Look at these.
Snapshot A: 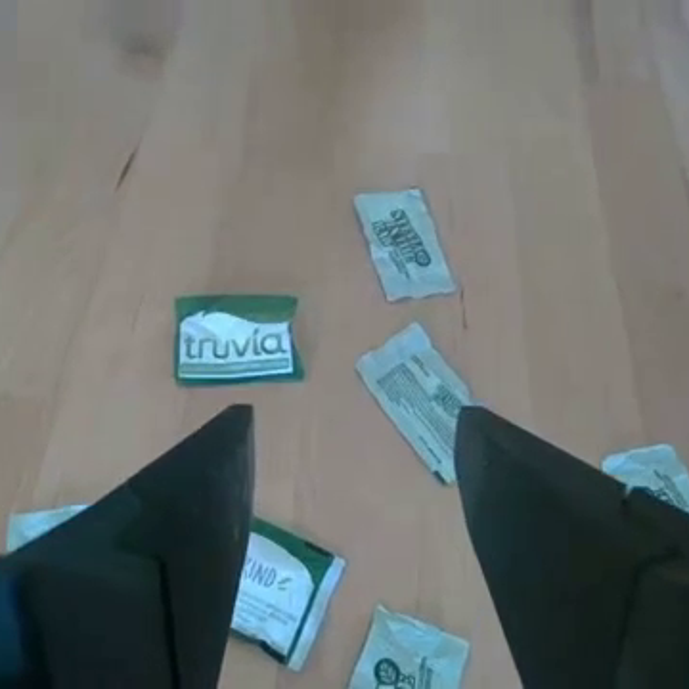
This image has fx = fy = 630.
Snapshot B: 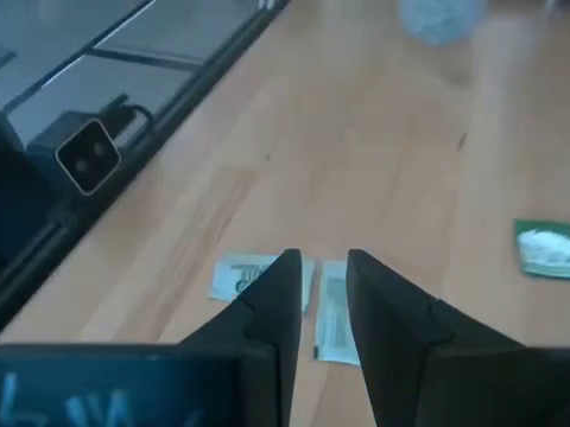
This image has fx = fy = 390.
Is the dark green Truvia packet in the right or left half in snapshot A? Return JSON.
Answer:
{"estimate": "left"}
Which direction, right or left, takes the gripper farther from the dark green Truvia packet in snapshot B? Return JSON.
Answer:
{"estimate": "left"}
